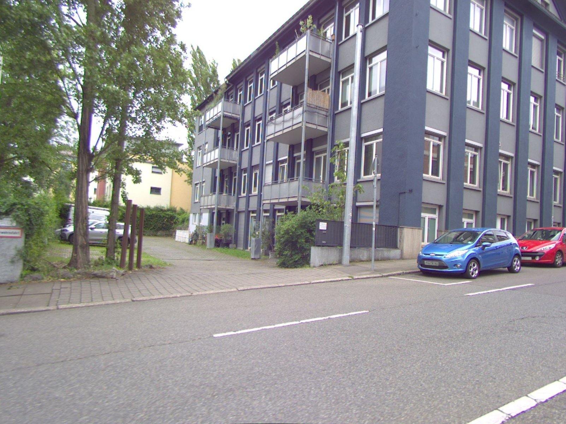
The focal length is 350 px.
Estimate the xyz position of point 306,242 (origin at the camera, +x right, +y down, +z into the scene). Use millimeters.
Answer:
(1010, 1294, 15466)

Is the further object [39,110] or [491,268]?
[491,268]

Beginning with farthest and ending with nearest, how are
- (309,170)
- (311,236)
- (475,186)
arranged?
(309,170), (475,186), (311,236)

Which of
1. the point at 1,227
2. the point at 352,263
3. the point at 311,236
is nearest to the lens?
the point at 1,227

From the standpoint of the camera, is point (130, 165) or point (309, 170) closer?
point (130, 165)

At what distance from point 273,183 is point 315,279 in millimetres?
11129

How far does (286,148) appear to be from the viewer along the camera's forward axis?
74.0 ft

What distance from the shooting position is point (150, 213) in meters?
43.4

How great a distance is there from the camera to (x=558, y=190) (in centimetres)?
2271

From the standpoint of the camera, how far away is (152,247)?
23.3 meters

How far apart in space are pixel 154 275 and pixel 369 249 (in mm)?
8163

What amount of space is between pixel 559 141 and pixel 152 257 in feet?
83.9

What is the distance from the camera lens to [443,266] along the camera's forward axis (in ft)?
33.9

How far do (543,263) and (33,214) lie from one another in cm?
1717

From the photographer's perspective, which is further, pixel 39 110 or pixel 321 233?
pixel 321 233

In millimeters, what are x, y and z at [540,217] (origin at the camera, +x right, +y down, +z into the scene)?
(15220, 284, 21050)

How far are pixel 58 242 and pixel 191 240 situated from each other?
1298 cm

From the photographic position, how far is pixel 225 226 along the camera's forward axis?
27.8 meters

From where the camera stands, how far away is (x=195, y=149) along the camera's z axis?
39.3 meters

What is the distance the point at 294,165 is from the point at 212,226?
14582 millimetres

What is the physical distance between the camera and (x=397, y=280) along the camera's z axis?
939cm

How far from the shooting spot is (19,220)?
793 centimetres

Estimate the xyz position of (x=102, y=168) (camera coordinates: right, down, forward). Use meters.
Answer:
(-6.36, -1.46, 12.06)
